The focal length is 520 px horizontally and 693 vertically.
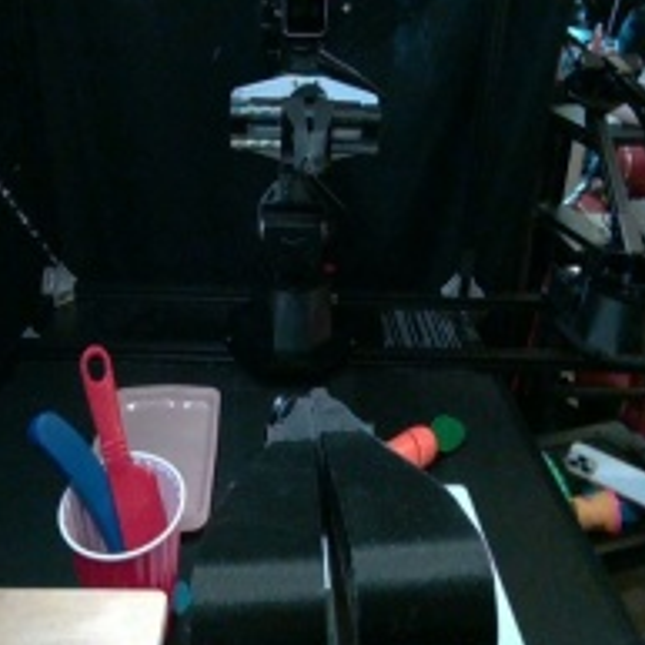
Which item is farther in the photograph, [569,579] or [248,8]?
[248,8]

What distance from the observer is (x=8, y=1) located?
30.47 inches

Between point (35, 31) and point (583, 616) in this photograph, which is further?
point (35, 31)

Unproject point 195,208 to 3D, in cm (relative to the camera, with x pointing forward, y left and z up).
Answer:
(95.2, 23.8, 15.9)

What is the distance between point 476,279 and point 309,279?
0.394m

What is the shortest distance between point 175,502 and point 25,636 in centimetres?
14.3

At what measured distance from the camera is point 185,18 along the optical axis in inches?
33.68

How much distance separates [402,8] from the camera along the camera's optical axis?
89.0 centimetres

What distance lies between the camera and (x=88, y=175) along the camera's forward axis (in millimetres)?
922

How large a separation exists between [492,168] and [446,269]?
0.537 ft

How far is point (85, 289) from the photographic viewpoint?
965 millimetres

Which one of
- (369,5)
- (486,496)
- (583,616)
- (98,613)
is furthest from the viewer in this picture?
(369,5)

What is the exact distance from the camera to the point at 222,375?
0.789m

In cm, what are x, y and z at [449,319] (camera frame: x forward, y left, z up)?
(97.4, -23.4, 0.4)

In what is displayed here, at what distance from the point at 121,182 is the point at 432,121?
566 mm

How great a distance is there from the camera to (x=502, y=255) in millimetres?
977

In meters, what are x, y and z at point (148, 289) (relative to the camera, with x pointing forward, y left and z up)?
(0.969, 0.334, 0.048)

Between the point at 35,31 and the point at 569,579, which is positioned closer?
the point at 569,579

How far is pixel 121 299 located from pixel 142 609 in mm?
722

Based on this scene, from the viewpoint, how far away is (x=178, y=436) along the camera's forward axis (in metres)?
0.674

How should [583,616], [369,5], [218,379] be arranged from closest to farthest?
[583,616] → [218,379] → [369,5]

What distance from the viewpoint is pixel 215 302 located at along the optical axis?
96.5cm

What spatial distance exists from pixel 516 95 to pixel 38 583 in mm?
882
